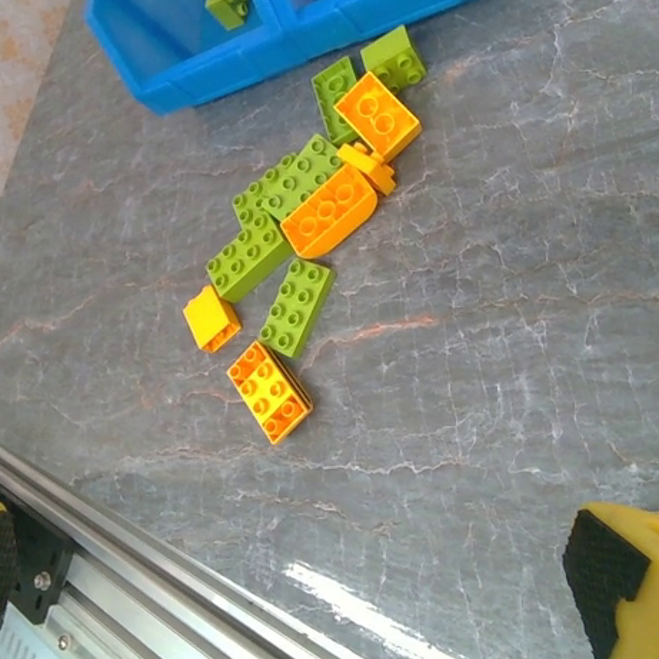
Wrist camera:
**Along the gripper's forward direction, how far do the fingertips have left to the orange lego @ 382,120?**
approximately 305 millimetres

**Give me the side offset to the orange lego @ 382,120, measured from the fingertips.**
60 millimetres right

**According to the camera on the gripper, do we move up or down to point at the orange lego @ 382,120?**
up

